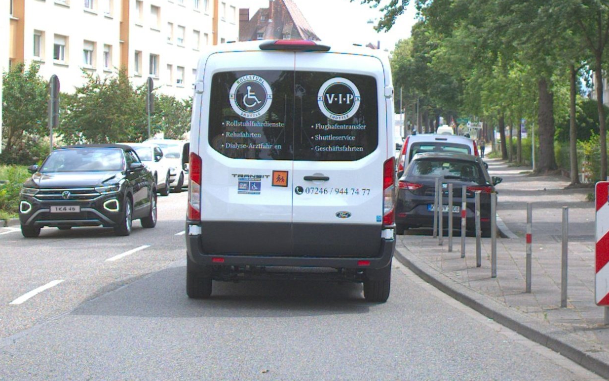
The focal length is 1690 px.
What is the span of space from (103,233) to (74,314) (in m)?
13.6

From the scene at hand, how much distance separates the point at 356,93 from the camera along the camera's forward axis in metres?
15.6

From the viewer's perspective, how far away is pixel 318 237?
1516 centimetres

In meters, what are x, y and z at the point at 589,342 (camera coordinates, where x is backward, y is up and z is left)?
(-13.33, -1.19, -2.25)

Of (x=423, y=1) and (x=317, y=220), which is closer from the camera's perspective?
(x=317, y=220)

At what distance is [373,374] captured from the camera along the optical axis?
1149cm

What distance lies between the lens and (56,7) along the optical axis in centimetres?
7546

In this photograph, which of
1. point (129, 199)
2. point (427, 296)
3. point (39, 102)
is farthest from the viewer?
point (39, 102)

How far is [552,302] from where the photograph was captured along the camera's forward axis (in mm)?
15918

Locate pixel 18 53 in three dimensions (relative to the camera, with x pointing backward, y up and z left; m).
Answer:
(-62.50, 5.05, 10.60)

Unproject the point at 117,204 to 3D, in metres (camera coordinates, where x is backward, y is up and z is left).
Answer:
(-27.95, -0.23, 3.09)

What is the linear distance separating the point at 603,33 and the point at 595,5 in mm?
1995

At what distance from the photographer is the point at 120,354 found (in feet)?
40.3

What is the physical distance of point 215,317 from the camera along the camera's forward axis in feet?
48.4

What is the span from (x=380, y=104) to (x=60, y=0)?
62.3m

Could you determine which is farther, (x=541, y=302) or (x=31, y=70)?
(x=31, y=70)

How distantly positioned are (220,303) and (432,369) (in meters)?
4.71

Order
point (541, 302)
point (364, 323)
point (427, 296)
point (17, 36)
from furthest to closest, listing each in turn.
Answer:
point (17, 36), point (427, 296), point (541, 302), point (364, 323)

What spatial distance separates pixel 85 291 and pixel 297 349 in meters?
5.19

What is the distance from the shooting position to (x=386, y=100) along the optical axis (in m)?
15.3

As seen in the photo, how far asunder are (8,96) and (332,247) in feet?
157

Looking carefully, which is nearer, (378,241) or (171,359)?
(171,359)

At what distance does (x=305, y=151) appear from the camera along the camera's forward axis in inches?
600
